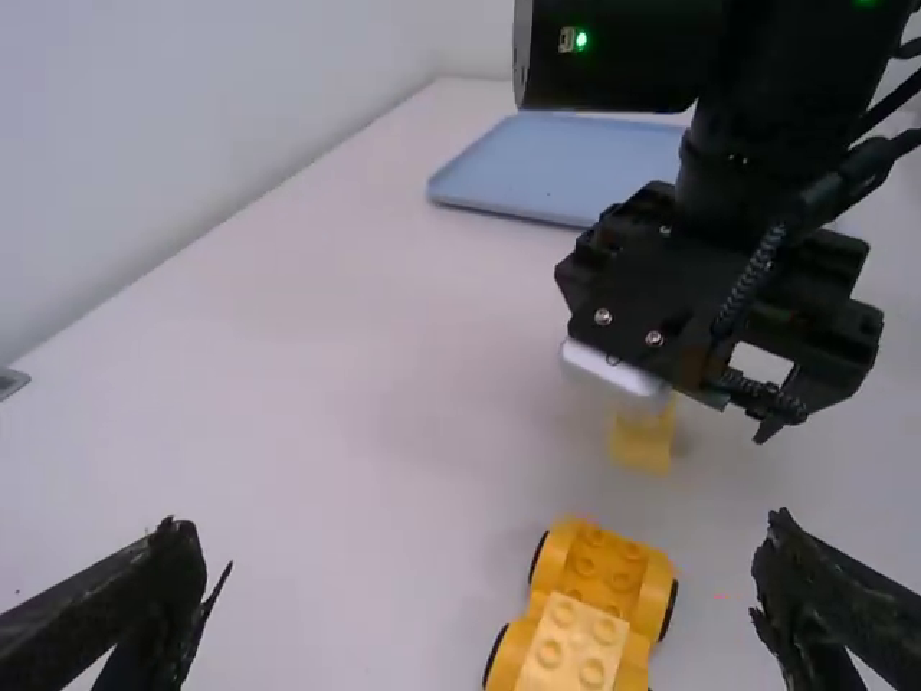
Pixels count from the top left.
the paler studded block at (572, 649) above/below tool axis (wrist cam) (inches; use signs: + is up) ... -4.6
L/R of the paler studded block at (572, 649) w.r.t. gripper ... right
depth to the paler studded block at (572, 649) (inches) ... 8.0
